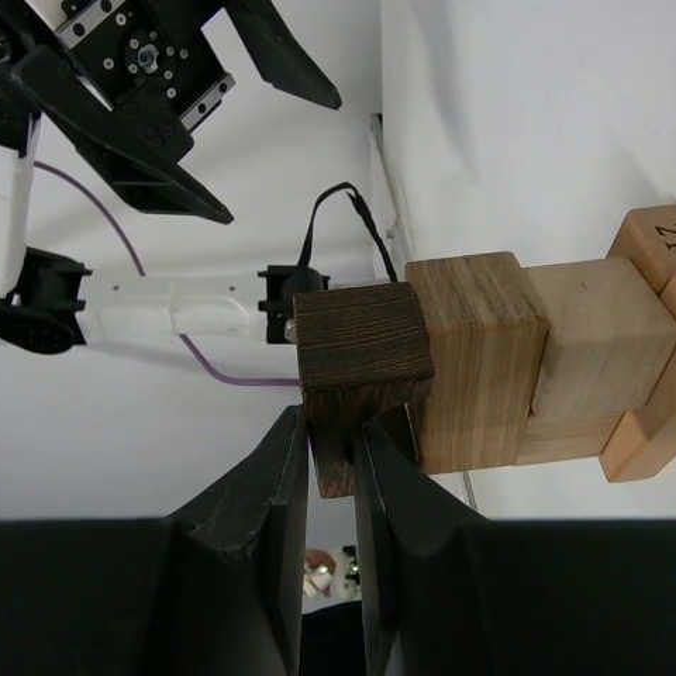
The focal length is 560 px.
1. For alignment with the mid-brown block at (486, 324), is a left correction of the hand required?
Nope.
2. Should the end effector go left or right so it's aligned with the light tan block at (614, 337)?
Easy: right.
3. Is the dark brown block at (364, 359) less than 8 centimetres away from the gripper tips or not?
Yep.
